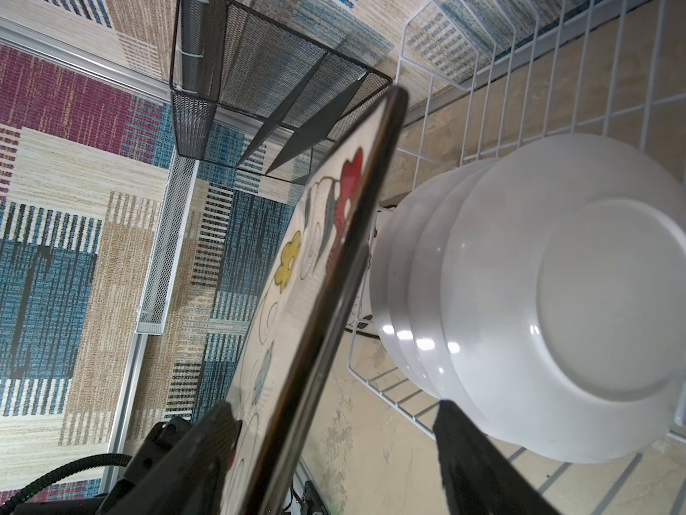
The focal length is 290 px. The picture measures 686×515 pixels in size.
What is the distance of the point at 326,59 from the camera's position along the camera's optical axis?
424mm

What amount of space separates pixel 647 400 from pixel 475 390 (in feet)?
0.31

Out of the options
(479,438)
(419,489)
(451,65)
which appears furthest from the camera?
(451,65)

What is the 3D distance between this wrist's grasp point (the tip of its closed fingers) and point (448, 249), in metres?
0.12

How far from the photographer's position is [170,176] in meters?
0.67

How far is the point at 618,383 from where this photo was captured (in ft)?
0.56

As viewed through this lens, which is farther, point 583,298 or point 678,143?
point 678,143

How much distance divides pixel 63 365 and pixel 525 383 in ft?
2.73

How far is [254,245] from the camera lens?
0.78 metres

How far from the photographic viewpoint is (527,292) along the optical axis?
16.7 cm

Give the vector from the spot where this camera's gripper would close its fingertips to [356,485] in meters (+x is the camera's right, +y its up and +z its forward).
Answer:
(0.026, -0.320, 0.412)

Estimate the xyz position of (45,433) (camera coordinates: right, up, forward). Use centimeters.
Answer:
(-62.3, -34.4, 59.1)

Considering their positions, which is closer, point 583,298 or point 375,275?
point 583,298

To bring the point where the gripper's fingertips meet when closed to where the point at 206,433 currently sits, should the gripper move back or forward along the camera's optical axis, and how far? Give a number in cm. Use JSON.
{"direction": "back", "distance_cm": 1.8}

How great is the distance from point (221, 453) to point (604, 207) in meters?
0.22

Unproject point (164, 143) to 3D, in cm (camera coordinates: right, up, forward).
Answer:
(-42.6, 25.4, 67.3)

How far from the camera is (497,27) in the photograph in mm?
364

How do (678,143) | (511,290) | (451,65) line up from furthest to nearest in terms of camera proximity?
(451,65), (678,143), (511,290)

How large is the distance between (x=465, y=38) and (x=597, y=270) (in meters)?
0.36

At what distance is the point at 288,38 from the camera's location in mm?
450

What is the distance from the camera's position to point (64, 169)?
23.07 inches

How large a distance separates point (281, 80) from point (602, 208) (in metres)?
0.55

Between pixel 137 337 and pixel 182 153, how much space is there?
399 millimetres

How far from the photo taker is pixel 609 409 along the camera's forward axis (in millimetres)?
171

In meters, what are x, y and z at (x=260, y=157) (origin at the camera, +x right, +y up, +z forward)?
(-0.225, 0.254, 0.779)

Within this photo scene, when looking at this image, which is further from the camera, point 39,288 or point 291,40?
point 39,288

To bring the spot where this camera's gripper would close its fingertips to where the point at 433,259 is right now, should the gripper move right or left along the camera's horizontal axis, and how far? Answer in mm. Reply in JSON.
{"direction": "right", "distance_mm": 64}
